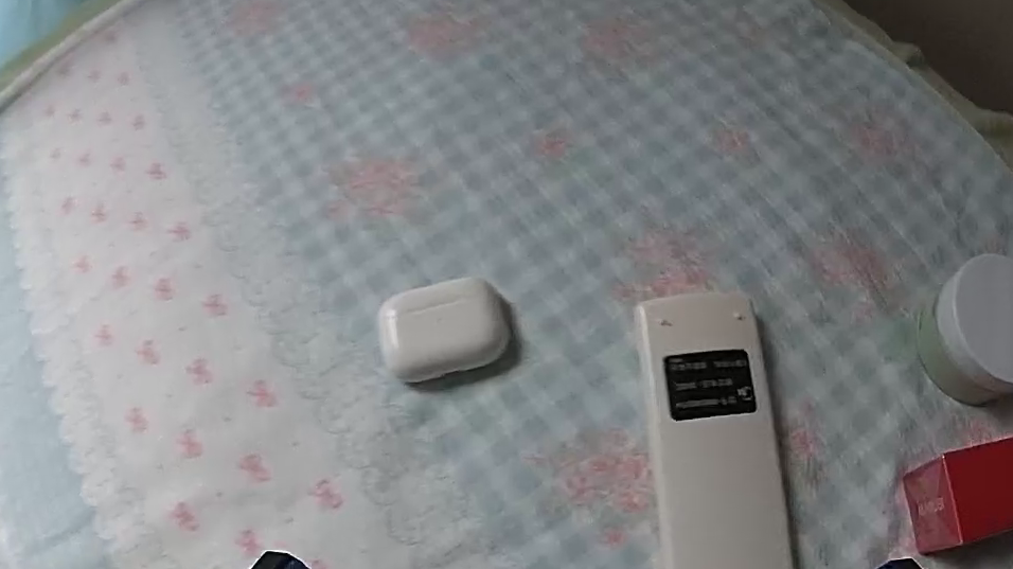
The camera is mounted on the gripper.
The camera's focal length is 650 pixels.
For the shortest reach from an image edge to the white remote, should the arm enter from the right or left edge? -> Right.
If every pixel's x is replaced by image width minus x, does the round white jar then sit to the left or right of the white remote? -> Left.
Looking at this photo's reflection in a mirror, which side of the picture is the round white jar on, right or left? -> Left.
